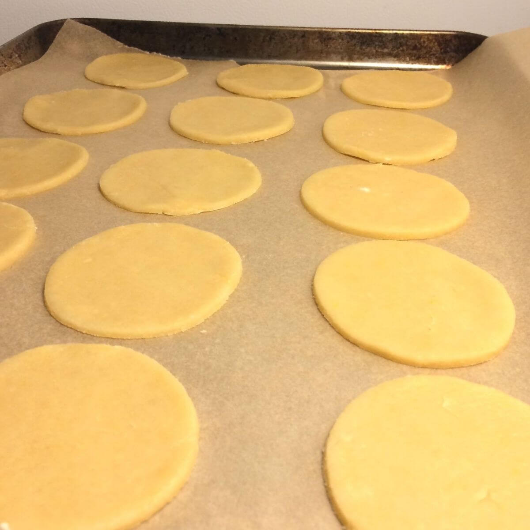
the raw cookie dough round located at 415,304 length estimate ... 7 centimetres
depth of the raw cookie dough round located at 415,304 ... 31 centimetres
